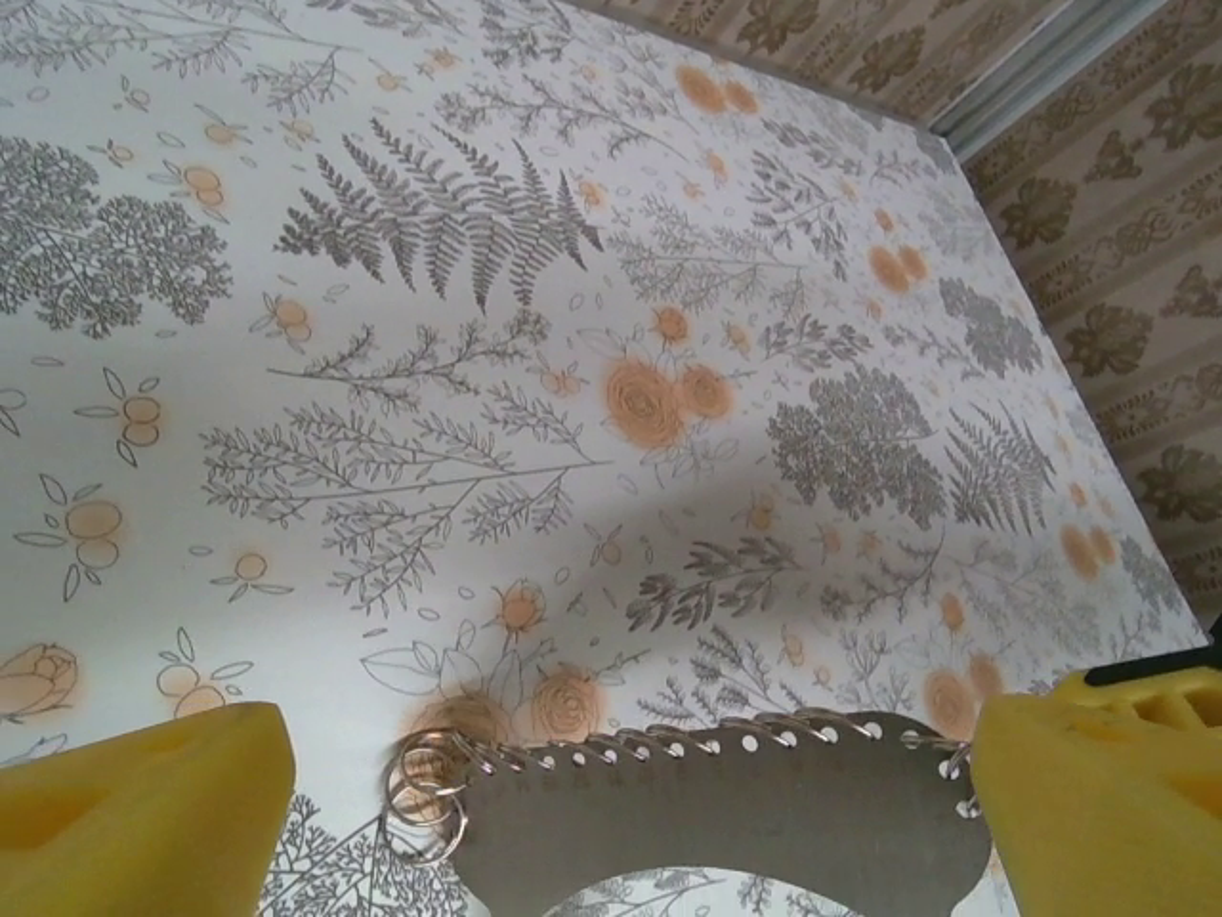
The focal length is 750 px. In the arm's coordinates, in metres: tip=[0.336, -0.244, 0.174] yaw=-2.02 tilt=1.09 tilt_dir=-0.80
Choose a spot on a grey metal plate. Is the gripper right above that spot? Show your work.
Grey metal plate: pixel (850, 820)
Going straight down, the gripper lands at: (327, 823)
Error right in the picture: about 0.085 m
Error up in the picture: about -0.004 m
Picture right, in the arm's axes = (cos(yaw), sin(yaw)) = (cos(-2.02), sin(-2.02)) = (-0.434, -0.901)
Picture up, in the arm's axes = (-sin(yaw), cos(yaw)) = (0.901, -0.434)
Move = error right * picture right + error up * picture up = 0.085 * (-0.434, -0.901) + (-0.004) * (0.901, -0.434) = (-0.040, -0.075) m
Goal = tip + move = (0.336, -0.244) + (-0.040, -0.075) = (0.296, -0.319) m
Distance to move = sqrt((-0.040)^2 + (-0.075)^2) = 0.085 m
Lined up (within 0.02 m)? 0.085 >= 0.02, so no
